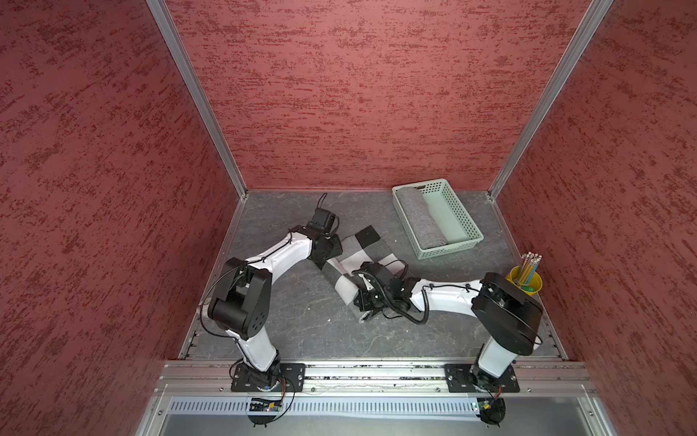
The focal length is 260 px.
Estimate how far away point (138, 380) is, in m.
0.681
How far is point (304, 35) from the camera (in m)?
0.767
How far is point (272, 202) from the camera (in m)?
1.194
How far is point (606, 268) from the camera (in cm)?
71.3
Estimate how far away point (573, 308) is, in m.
0.818
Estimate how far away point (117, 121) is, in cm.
61.2
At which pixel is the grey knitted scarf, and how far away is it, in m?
(413, 201), 1.088 m
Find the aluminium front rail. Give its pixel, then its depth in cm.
(215, 378), 76.9 cm
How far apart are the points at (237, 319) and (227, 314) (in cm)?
2.3
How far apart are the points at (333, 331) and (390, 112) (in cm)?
77.7
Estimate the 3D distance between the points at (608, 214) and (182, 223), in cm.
123.7
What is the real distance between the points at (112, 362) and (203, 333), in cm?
24.2
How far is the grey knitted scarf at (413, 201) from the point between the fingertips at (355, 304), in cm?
47.8
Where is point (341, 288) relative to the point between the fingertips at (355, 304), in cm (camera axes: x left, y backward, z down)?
4.8, -0.8, -5.1
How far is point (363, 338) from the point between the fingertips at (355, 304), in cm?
10.6
